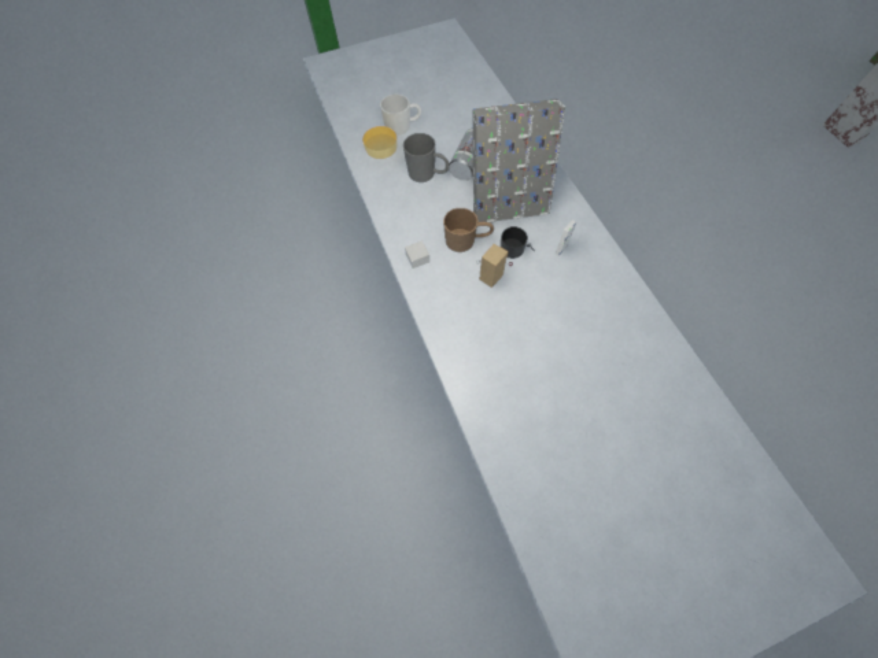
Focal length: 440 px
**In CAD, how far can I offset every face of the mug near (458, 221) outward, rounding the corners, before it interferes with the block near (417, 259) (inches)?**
2.0

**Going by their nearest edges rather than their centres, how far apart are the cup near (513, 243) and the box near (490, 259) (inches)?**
1.7

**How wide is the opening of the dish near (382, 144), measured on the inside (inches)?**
3.5

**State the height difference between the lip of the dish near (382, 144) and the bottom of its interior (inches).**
0.9

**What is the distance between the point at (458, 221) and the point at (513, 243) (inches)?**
5.4

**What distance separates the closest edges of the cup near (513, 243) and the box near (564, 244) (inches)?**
2.7

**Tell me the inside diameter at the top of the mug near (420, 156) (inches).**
2.9

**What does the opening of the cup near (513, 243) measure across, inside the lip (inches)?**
2.2

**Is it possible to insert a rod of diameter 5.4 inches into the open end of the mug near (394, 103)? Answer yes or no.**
no

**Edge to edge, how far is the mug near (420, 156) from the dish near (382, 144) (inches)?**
2.4

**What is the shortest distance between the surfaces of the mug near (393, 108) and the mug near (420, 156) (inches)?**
4.2

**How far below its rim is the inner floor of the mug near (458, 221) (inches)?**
2.7

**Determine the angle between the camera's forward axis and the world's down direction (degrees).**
26

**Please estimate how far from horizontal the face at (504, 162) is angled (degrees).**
73

